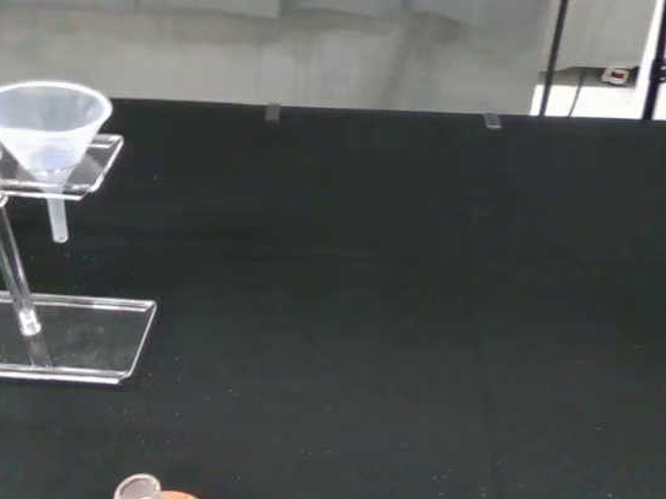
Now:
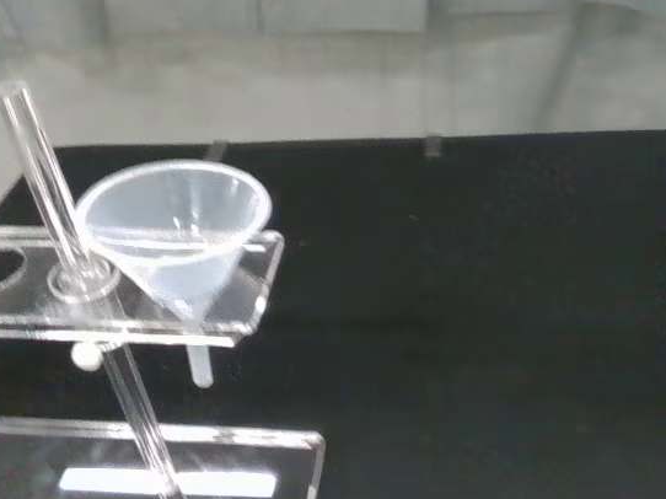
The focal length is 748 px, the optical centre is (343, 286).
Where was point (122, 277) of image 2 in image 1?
[3, 155]
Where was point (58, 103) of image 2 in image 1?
out of view
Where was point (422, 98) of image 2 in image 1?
[280, 79]
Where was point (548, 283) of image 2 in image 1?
[339, 213]
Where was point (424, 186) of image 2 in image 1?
[259, 140]
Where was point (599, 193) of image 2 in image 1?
[389, 155]
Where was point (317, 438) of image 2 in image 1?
[152, 303]
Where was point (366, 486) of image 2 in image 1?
[183, 335]
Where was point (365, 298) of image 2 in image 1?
[200, 216]
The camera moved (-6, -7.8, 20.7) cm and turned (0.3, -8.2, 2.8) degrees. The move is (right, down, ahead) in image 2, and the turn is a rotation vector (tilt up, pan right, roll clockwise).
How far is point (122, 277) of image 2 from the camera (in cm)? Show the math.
Match in image 1: (3, 155)
Lens distortion: small
With the camera's turn undone = (3, 155) rotated by (-0.3, 8.2, -2.8) degrees = (120, 179)
Shift in y = 179 − 277 = -98 px
Pixels from centre = 179 − 286 = -107 px
Depth = (focal length × move down − pixels from centre × move ahead) / shift = (748 × (-7.8) − (-107) × 20.7) / (-98) = (-5834.4 − (-2214.9)) / (-98) = -3619.5 / (-98) = 36.9 cm
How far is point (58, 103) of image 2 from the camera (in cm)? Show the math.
Match in image 1: out of view, so can't triangulate
Estimated depth ≈ 126.3 cm
